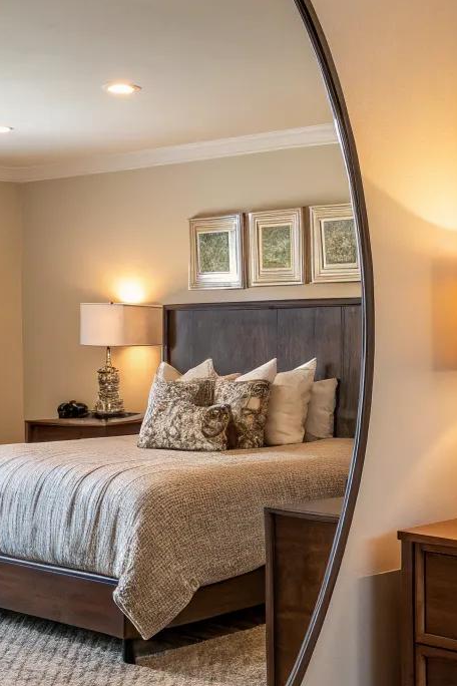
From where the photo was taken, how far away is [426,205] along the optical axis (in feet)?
9.00

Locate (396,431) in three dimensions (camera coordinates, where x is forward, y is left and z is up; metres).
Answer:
(2.67, -0.38, -0.20)

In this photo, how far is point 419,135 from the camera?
2734mm

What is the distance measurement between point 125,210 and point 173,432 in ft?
1.34

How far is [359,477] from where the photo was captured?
8.42 feet

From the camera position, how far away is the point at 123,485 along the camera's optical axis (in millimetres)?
2070

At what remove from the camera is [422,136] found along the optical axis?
9.00 feet

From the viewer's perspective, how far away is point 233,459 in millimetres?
2226

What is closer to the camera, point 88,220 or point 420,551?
point 88,220

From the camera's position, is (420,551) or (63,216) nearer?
(63,216)

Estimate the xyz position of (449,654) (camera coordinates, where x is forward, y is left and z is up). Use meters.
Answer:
(2.46, -0.46, -0.65)

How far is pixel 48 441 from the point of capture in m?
2.02

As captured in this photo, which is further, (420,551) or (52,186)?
(420,551)

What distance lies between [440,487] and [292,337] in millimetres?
665

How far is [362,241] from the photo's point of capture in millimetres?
2533

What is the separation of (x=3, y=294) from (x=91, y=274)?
192 millimetres

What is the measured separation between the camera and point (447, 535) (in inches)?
97.2

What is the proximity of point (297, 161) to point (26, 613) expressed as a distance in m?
1.04

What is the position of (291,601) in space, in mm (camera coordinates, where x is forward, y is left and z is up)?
(2404, -126, -520)

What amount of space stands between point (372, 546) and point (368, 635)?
0.20 m

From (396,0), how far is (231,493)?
3.93 ft
